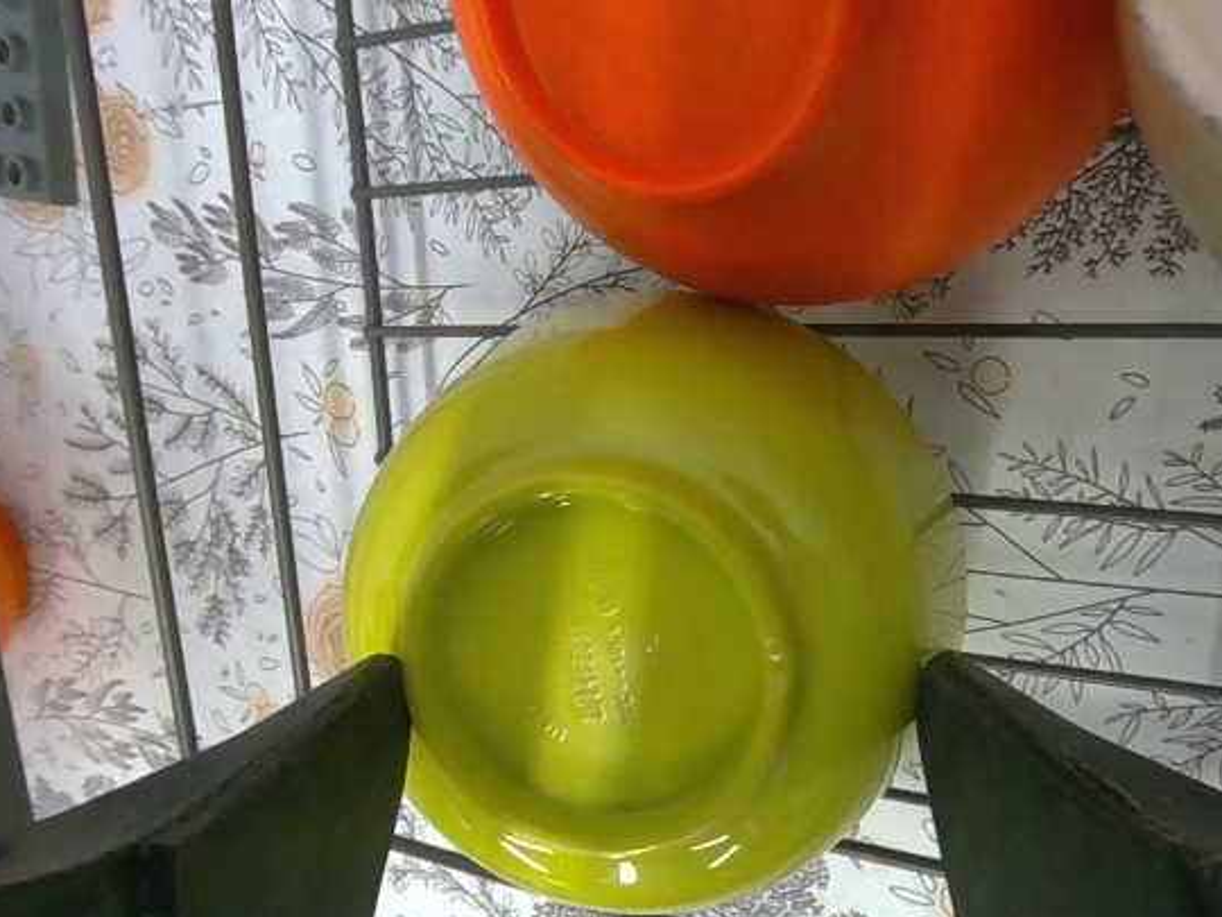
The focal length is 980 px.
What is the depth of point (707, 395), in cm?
13.2
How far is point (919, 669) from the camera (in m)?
0.141
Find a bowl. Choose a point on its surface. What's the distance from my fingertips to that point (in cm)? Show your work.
Where the fingertips would meet: at (664, 675), depth ~ 14.9 cm
Bowl: at (657, 564), depth ~ 12.7 cm
Ahead = object depth - fingertip depth = 12.7 - 14.9 = -2.2 cm
Right of the fingertips ~ -0.1 cm
Down from the fingertips ~ -1.7 cm
Total distance = sqrt(ahead**2 + right**2 + down**2) = sqrt((-2.2)**2 + (-0.1)**2 + (-1.7)**2) = 2.8 cm
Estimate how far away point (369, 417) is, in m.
0.263
